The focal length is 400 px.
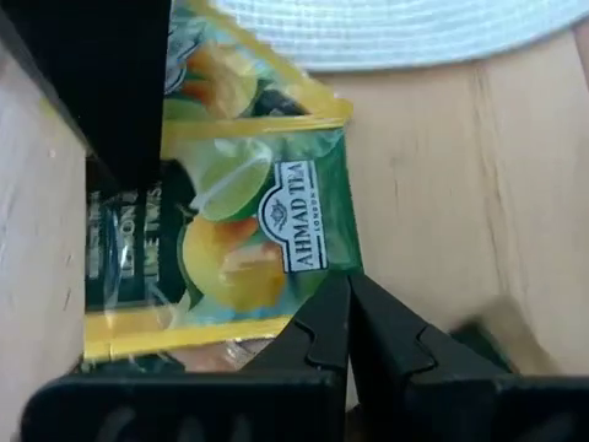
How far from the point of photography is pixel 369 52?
13.4cm

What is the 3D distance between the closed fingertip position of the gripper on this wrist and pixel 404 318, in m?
0.033

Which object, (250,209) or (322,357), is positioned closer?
(322,357)

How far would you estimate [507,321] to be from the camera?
0.102 m

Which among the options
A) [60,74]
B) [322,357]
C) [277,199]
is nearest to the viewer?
[322,357]

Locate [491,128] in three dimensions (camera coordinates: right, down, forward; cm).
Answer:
(6.4, -3.0, 12.5)

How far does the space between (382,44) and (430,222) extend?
65 millimetres

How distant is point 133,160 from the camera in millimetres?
108

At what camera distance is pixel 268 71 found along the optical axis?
0.411ft

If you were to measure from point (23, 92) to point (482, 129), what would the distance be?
147 millimetres

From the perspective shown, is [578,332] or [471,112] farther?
[471,112]

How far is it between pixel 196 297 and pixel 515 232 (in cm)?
9.1

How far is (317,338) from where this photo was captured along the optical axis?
68mm

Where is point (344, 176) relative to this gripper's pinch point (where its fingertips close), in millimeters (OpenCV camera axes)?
(-2, -33, 5)

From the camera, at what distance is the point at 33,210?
11.2 centimetres

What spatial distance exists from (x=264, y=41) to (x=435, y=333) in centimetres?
11.0

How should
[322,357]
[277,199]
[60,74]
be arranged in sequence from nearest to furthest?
[322,357] → [60,74] → [277,199]

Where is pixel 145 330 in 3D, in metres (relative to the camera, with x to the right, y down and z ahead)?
(-0.037, 0.027, 0.100)

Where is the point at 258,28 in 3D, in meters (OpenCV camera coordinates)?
(-0.012, -0.066, 0.137)

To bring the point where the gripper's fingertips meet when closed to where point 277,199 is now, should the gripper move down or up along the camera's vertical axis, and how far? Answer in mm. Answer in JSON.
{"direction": "up", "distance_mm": 26}

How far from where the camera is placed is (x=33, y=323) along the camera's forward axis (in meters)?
0.101

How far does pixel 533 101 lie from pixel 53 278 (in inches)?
6.08

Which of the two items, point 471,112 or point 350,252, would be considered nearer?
point 350,252

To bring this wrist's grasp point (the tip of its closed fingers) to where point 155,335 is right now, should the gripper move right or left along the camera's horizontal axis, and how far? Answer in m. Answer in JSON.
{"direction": "left", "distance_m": 0.051}

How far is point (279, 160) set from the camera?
11.4 cm

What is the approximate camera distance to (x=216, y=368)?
0.098 metres

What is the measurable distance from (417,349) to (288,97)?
8.5 centimetres
